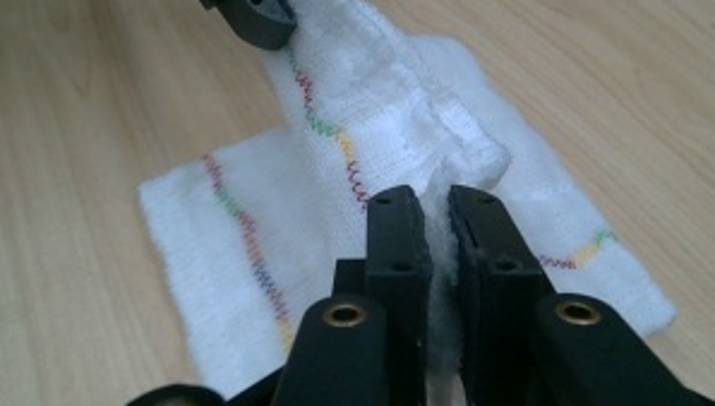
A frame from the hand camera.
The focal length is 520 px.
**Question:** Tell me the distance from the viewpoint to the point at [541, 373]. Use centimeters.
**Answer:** 6.9

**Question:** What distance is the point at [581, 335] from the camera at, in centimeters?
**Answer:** 6.2

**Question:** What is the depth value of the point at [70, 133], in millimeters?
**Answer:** 226

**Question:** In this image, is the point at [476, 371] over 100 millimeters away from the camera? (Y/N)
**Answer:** N

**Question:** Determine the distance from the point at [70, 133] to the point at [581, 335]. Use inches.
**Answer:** 8.9

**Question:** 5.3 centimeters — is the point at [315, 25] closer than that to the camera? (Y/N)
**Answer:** N

